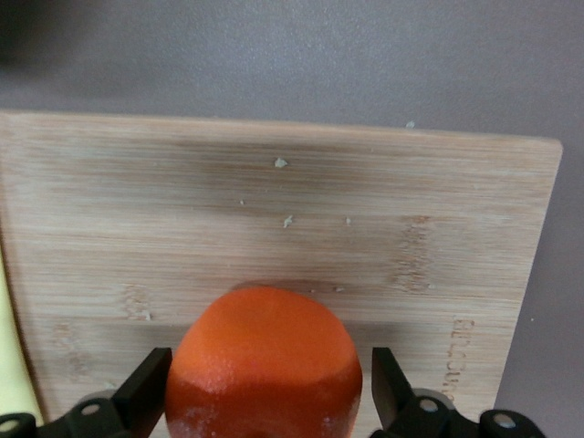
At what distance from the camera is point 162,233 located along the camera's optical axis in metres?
0.150

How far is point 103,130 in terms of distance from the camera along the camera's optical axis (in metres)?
0.138

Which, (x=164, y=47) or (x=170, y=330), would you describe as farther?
(x=170, y=330)

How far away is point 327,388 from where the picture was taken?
11.7 cm

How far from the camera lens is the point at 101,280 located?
6.15 inches

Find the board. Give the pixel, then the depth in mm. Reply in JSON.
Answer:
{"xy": [274, 202], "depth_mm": 147}

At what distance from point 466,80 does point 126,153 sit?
0.468ft

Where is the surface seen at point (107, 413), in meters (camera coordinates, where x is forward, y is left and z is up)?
(0.103, 0.055, -0.056)

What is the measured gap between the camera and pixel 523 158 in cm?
14.3

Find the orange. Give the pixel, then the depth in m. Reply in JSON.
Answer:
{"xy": [264, 364], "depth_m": 0.115}

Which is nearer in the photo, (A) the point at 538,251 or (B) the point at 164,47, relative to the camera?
(B) the point at 164,47

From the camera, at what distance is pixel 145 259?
0.503 feet

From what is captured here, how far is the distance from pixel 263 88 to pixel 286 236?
0.063 m

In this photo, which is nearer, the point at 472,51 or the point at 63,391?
the point at 472,51

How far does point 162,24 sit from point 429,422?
16.7 cm

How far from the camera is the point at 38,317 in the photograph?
161 mm

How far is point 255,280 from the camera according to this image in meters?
0.157

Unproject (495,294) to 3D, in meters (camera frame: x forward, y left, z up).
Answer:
(0.161, -0.092, -0.033)
